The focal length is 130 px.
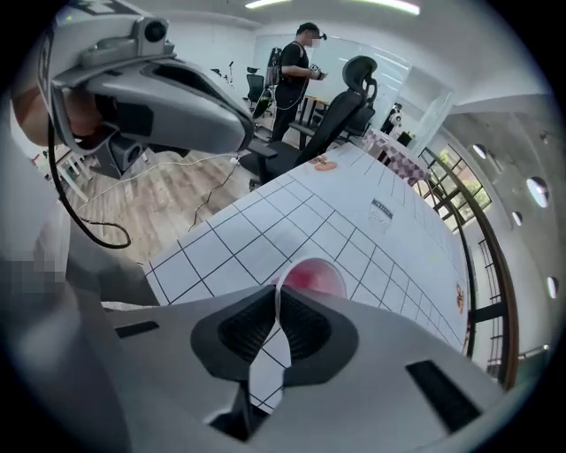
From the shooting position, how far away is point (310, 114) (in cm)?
285.0

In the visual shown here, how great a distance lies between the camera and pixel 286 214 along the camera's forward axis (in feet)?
1.002

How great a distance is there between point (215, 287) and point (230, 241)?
87 mm

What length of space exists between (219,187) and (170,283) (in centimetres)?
133.4

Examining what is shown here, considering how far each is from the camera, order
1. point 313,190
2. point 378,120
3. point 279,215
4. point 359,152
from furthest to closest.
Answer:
point 378,120, point 359,152, point 313,190, point 279,215

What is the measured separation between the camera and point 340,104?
388 mm

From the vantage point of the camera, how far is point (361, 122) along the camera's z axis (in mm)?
2152

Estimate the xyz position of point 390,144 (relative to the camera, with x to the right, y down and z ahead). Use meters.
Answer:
(1.231, -0.844, 1.110)

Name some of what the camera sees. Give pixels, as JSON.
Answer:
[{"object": "cup", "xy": [310, 276]}]

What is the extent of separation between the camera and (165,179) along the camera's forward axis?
4.260 feet

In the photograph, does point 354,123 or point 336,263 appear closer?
point 336,263

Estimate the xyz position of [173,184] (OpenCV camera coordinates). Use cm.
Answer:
(-119.8, -41.5, 127.2)

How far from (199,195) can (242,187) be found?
46.1 cm

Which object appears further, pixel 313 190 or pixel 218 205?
pixel 218 205

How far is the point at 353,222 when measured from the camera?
0.329 meters

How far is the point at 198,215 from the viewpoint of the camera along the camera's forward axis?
3.682 ft

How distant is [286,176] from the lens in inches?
15.20

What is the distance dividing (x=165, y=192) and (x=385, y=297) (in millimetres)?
1829
